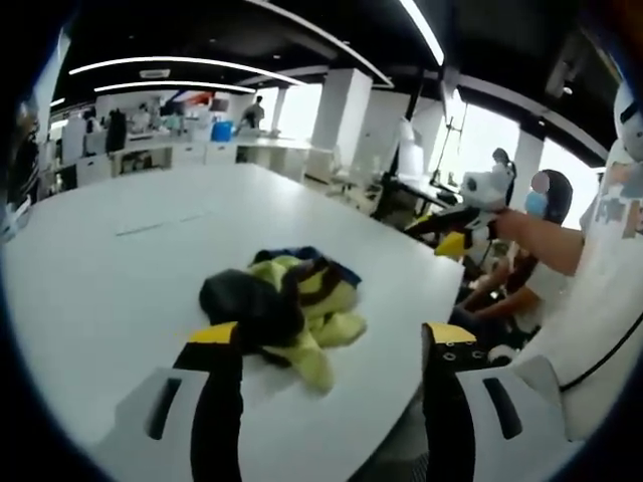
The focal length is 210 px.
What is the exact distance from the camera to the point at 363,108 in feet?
12.894

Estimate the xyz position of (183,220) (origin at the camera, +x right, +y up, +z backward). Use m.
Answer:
(-0.358, 0.039, -0.432)

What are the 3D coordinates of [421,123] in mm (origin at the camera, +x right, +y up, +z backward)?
(1926, 2389, -3743)

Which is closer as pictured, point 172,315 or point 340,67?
point 172,315

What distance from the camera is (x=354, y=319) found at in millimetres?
296

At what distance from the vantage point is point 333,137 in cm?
388.9

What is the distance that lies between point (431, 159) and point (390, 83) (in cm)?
193.1

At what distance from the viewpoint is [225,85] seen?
15.022ft

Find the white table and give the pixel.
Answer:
(121, 261)

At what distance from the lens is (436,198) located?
26.36 inches

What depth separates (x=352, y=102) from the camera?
11.928 ft

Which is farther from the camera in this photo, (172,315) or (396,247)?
(396,247)

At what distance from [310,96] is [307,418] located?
568.3 cm

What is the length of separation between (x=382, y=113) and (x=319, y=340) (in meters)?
5.017

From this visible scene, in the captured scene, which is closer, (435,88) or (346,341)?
(346,341)

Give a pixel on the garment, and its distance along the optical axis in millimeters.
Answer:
[286,306], 202 millimeters

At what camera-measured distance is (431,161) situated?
385.4 centimetres

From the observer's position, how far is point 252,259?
0.374 meters

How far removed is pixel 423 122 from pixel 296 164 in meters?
2.869
